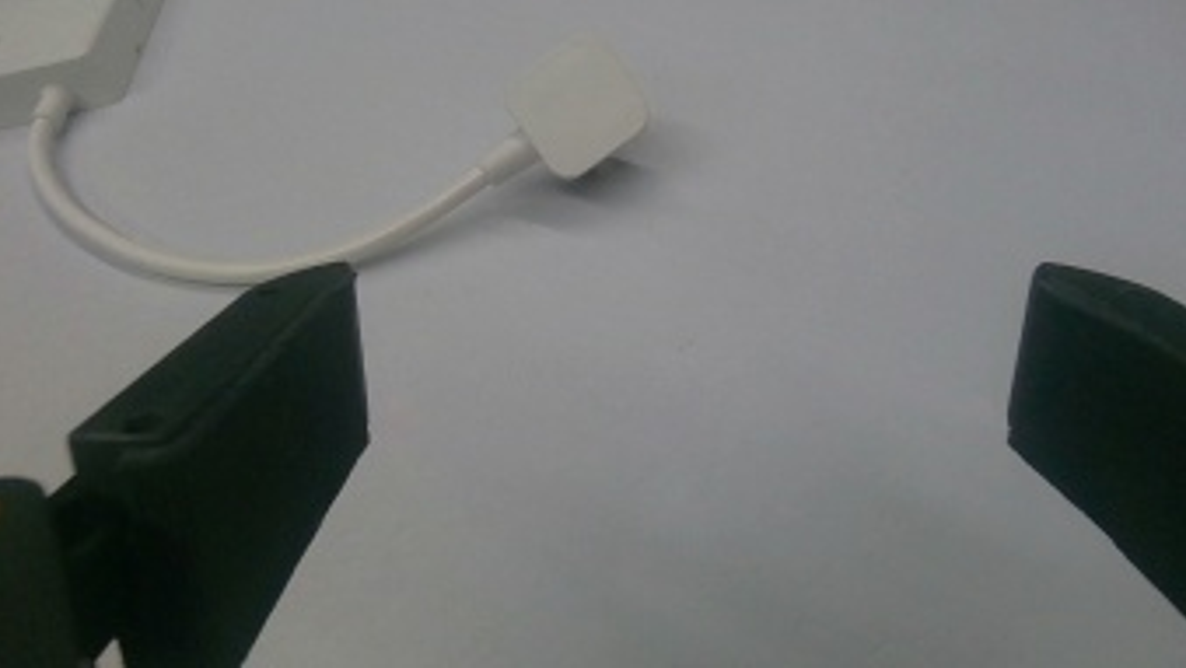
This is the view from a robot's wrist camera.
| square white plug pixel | (575, 106) |
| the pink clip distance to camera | No pink clip in this image. |
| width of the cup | Not in view. |
